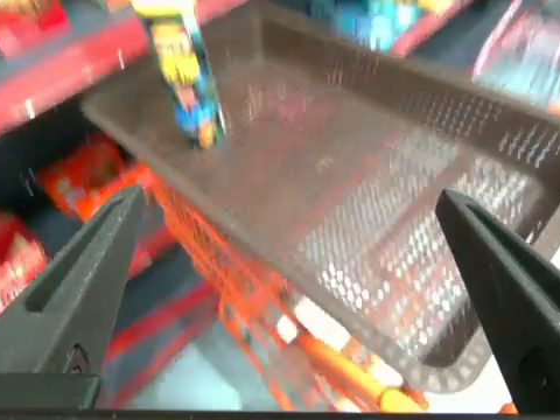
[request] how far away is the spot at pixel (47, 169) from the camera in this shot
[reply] 30.2 inches.
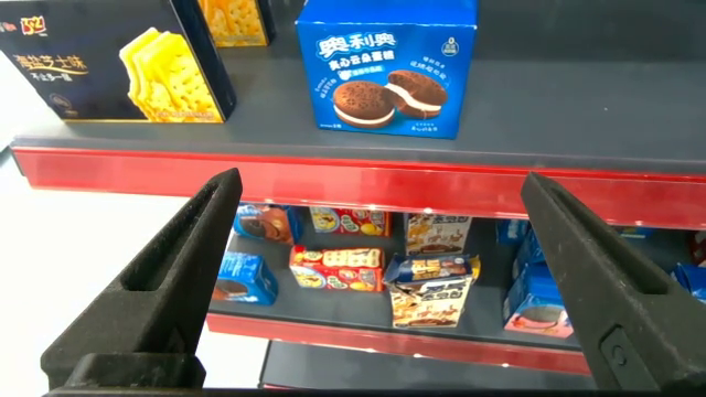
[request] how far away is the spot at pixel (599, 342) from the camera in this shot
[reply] 3.4 inches.
